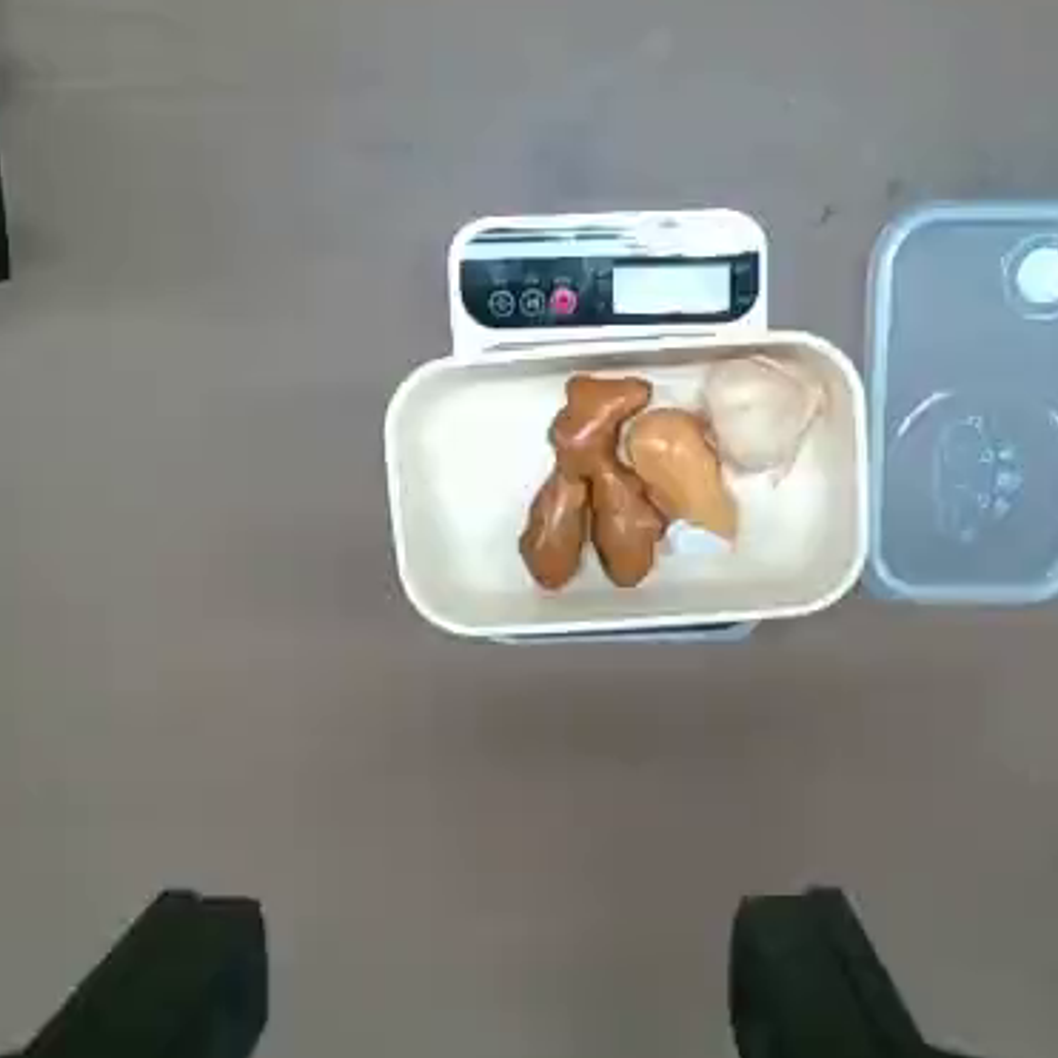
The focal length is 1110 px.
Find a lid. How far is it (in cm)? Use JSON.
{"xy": [988, 340], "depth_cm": 52.8}
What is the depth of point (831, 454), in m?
0.479
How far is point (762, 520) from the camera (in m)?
0.516
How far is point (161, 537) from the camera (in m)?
0.566
